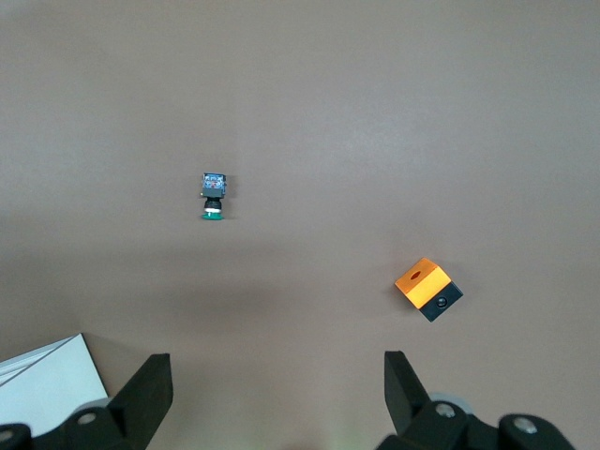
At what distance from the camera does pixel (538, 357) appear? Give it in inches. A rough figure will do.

27 inches.

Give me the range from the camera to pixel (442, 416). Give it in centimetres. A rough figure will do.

I'd estimate 10 centimetres.

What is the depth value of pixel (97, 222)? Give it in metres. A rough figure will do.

I'd say 0.65 metres.

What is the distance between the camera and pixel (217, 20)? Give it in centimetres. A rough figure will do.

That's 61 centimetres.

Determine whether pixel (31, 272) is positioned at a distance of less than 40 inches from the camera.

yes

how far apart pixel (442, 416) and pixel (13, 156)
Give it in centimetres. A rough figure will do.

It's about 79 centimetres.

